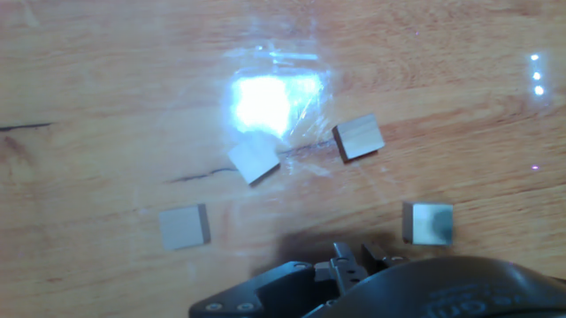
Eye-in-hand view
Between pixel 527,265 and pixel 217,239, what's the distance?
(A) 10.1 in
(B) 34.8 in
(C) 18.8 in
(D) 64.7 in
A
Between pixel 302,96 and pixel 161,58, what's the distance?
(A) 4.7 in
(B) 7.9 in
A
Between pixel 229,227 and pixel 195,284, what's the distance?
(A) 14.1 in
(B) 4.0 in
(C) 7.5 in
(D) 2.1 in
D
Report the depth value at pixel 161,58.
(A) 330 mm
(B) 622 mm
A
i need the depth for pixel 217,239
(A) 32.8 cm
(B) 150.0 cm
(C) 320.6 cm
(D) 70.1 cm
A
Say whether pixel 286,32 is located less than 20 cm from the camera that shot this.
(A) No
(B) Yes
A
